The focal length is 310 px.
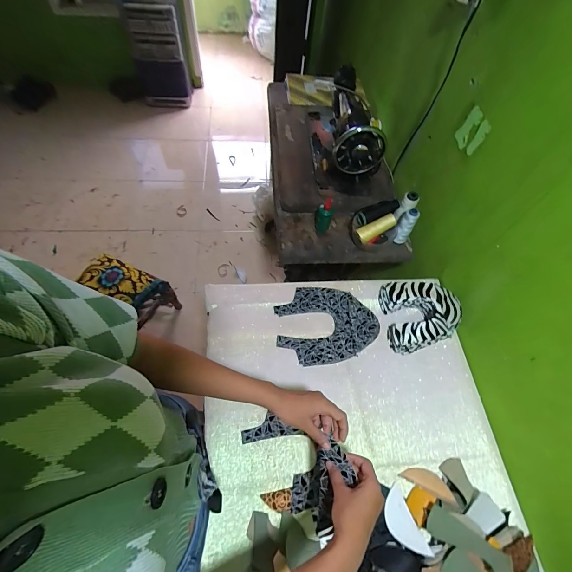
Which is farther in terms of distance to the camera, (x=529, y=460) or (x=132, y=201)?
(x=132, y=201)

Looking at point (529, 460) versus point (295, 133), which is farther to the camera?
point (295, 133)

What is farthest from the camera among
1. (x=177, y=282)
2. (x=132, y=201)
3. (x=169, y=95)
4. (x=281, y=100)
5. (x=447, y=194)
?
(x=169, y=95)

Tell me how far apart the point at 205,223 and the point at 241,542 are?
154.8cm

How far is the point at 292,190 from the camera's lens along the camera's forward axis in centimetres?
97.1

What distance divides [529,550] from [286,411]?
0.47 m

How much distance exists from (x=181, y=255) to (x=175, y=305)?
1.025ft

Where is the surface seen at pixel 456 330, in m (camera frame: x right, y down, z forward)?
(0.403, 0.105, 0.730)

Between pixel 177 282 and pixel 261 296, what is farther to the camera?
pixel 177 282

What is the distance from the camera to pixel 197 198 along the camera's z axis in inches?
75.83

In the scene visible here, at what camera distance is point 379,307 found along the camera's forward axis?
0.79 metres

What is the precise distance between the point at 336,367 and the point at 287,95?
1.07m

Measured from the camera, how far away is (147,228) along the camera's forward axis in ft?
5.67

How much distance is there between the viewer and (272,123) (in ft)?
3.77

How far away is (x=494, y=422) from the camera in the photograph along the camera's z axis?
0.64m

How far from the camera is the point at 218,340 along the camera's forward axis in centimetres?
71.7

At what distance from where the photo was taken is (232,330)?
2.397 ft

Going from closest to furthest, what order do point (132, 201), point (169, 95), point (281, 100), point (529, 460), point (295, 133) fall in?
1. point (529, 460)
2. point (295, 133)
3. point (281, 100)
4. point (132, 201)
5. point (169, 95)

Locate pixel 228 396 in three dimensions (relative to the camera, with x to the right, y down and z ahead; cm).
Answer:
(-8.7, 16.6, 46.3)

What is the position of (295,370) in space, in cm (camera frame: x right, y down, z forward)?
(2.1, 18.9, 69.1)

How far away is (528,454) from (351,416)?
0.32 metres

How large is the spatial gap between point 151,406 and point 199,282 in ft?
4.57

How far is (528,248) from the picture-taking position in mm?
565
